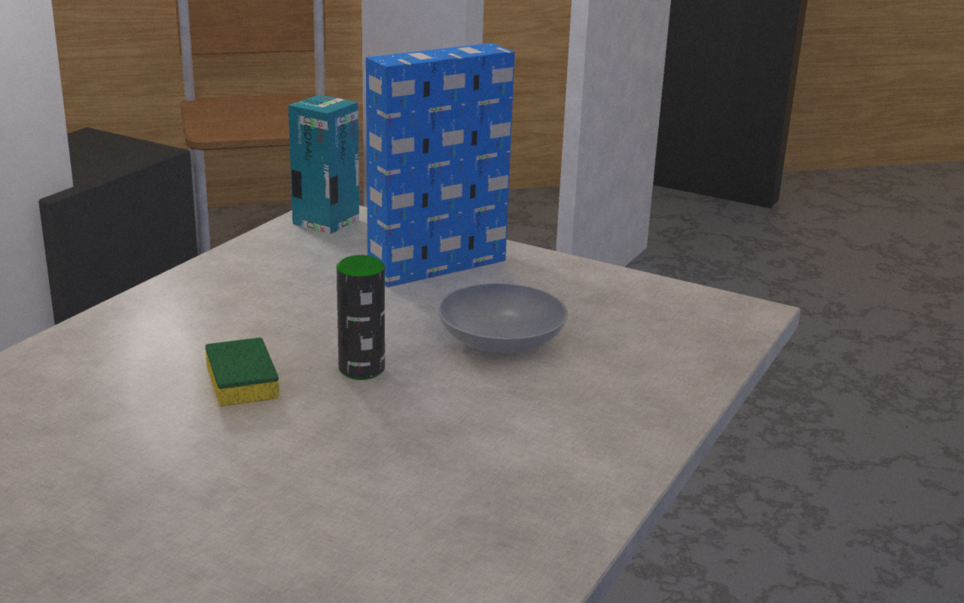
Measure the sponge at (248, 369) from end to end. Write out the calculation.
Physical span ≈ 6.8 cm
Edge pixels: (210, 375), (273, 366)
Apparent span = √((273 − 210)² + (375 − 366)²) = 64 px
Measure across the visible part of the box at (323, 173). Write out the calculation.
Physical span ≈ 19.7 cm
Edge pixels: (323, 95), (324, 232)
Apparent span = √((324 − 323)² + (232 − 95)²) = 137 px
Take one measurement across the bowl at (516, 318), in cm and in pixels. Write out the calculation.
Physical span ≈ 15.3 cm
Edge pixels: (440, 318), (566, 318)
Apparent span = 566 − 440 = 126 px
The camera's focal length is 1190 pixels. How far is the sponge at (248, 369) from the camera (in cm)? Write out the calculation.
Distance from the camera = focal length × physical span / apparent span = 1190 × 6.8 / 64 = 126.4 cm
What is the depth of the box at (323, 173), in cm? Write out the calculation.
Distance from the camera = focal length × physical span / apparent span = 1190 × 19.7 / 137 = 171.1 cm
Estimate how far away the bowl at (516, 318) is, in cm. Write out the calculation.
Distance from the camera = focal length × physical span / apparent span = 1190 × 15.3 / 126 = 144.5 cm
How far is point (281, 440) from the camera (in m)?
1.23
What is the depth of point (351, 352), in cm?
133.0
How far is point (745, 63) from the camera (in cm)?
400.2
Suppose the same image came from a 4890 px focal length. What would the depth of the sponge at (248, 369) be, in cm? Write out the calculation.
Distance from the camera = focal length × physical span / apparent span = 4890 × 6.8 / 64 = 519.6 cm
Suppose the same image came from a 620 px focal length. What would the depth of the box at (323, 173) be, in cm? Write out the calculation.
Distance from the camera = focal length × physical span / apparent span = 620 × 19.7 / 137 = 89.2 cm
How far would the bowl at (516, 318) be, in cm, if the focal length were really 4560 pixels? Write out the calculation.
Distance from the camera = focal length × physical span / apparent span = 4560 × 15.3 / 126 = 553.7 cm
